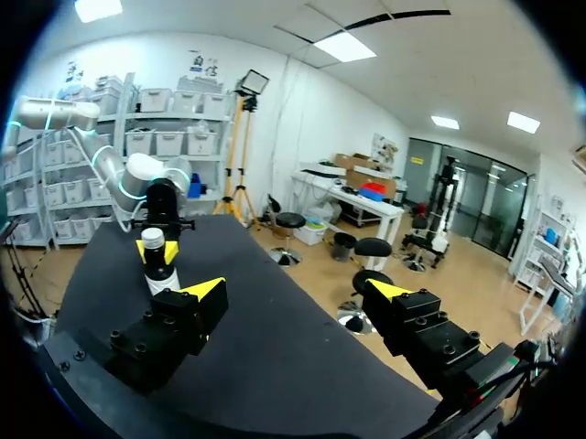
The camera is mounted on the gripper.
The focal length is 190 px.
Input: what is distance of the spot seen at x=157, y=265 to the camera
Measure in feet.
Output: 0.8 feet
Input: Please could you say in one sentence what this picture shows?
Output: The picture shows a robotics workspace where a black gripper and a white robot arm are positioned over a dark table with a small bottle on it.
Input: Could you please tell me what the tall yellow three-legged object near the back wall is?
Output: It is a tripod stand with what looks like a light panel on top.
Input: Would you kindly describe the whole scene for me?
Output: This is a bright indoor workspace seen through a wide-angle lens, with a dark tabletop and black gripper jaws with yellow tips in the foreground. A white robot arm reaches in from the left near a small bottle with a white cap. Behind the table are shelves of pale storage bins, a yellow tripod, round stools, a cluttered white desk and a glass partition.
